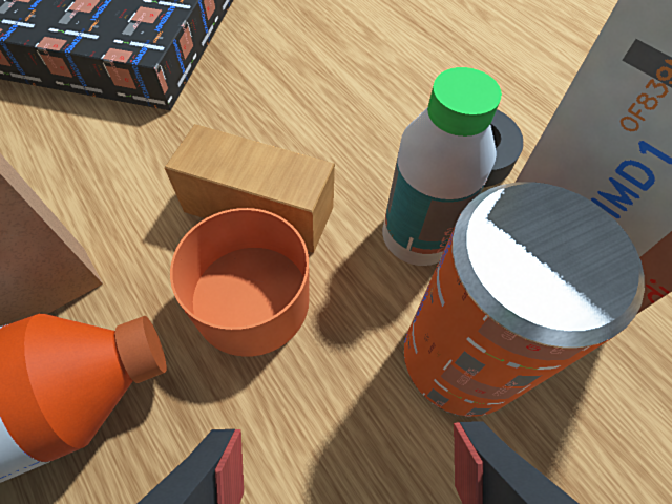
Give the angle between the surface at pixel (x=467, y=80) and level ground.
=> 0°
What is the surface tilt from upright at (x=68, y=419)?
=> 24°
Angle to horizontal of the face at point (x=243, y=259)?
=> 0°
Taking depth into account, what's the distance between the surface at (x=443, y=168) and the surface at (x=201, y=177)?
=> 5.4 inches
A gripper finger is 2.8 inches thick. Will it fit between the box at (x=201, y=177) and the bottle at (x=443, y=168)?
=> no
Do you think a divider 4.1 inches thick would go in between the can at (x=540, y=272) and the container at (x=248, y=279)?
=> no
